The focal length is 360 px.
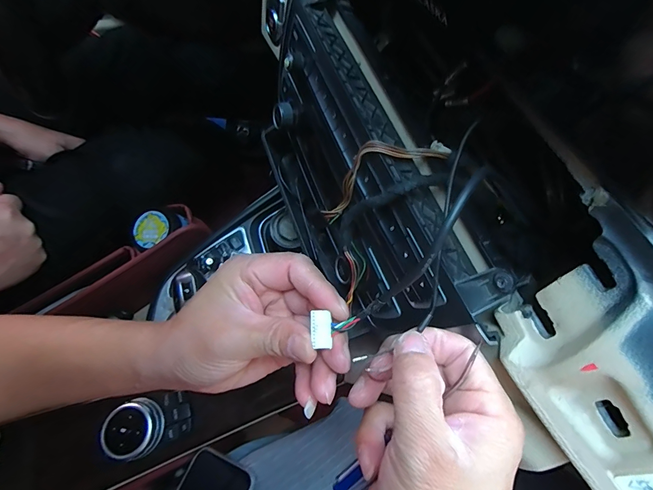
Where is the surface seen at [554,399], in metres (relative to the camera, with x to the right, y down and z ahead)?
(0.118, 0.079, 0.178)

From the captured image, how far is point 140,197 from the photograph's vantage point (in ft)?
1.563

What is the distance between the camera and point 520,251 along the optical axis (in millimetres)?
235

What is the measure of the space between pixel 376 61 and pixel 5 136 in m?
0.592

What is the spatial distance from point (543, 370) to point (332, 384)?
4.38 inches

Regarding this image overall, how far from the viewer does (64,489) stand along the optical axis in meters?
0.425

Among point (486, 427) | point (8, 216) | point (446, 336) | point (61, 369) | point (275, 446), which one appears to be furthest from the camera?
point (8, 216)

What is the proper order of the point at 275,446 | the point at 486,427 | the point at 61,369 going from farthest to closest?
1. the point at 275,446
2. the point at 61,369
3. the point at 486,427

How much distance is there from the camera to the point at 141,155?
457mm

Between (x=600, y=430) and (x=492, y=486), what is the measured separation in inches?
2.66

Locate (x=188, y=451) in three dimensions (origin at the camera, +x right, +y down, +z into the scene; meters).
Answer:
(-0.154, 0.233, 0.426)

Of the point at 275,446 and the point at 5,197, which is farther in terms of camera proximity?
the point at 5,197

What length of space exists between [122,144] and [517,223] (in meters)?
0.456

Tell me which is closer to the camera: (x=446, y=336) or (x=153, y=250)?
(x=446, y=336)

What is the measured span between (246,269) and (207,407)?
0.905ft

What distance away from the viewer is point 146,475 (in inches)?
16.78

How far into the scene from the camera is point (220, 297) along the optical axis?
8.93 inches

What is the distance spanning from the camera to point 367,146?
25.0cm

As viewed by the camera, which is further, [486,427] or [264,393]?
[264,393]

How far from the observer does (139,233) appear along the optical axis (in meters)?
0.499

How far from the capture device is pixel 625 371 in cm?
15.0

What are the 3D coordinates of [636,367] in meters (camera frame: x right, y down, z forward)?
(0.135, 0.053, 0.147)
